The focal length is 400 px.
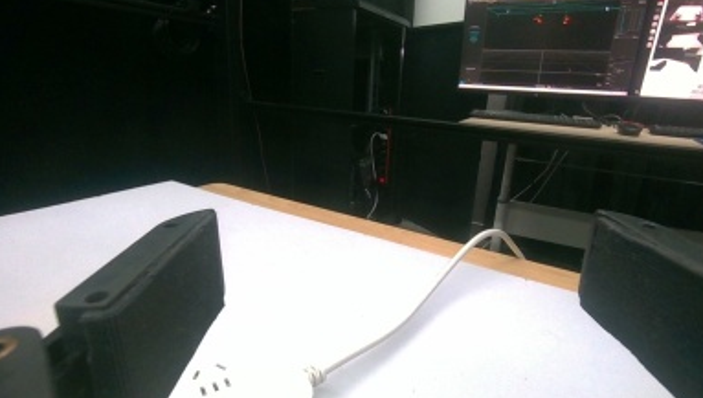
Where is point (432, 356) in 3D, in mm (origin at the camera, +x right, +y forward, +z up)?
(61, 298, -119)

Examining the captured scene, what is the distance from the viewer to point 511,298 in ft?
1.26

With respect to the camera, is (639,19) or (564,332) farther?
(639,19)

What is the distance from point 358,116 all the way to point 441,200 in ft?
3.34

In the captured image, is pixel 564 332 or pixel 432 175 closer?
pixel 564 332

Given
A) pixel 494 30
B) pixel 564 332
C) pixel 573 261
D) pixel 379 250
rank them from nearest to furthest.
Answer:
pixel 564 332
pixel 379 250
pixel 494 30
pixel 573 261

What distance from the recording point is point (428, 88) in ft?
7.03

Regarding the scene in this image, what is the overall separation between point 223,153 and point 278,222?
104.3 cm

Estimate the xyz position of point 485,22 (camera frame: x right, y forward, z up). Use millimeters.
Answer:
(530, 1563, 695)

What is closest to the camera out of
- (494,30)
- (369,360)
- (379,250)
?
(369,360)

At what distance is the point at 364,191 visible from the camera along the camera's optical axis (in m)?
2.16

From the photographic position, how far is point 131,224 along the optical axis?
0.51 m

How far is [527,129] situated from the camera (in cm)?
116.2

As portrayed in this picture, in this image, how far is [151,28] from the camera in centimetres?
120.0

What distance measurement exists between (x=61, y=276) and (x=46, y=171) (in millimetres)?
830

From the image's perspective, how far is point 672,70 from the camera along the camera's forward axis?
1313mm

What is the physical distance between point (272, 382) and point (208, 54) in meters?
1.40

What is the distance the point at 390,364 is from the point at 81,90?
1145 mm

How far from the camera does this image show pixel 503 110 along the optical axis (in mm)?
1622

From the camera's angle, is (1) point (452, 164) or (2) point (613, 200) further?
(1) point (452, 164)

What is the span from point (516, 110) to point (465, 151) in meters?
0.43

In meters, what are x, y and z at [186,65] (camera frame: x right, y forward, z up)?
(-0.550, 1.330, 0.447)

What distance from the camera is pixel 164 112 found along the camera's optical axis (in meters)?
1.29
